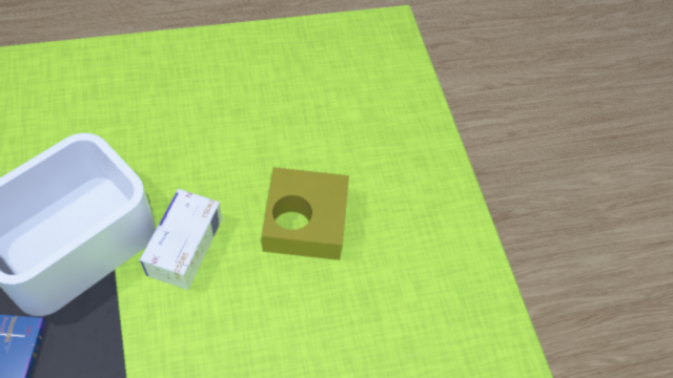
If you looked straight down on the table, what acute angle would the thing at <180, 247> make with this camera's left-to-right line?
72°
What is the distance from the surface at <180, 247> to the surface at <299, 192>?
128 millimetres
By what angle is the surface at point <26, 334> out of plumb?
90°
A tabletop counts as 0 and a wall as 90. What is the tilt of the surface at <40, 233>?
0°
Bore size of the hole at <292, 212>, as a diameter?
39 millimetres
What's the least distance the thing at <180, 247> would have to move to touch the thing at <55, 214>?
11 millimetres
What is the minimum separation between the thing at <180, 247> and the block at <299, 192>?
46 millimetres
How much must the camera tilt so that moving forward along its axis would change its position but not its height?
58°
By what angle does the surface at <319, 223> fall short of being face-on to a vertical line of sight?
0°
